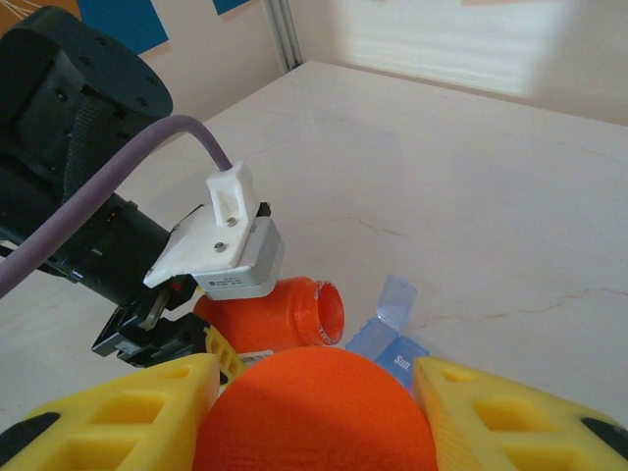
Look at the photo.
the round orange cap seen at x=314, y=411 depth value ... 7.9 cm
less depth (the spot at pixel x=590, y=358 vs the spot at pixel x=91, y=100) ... The spot at pixel x=91, y=100
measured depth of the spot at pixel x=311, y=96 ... 67.6 cm
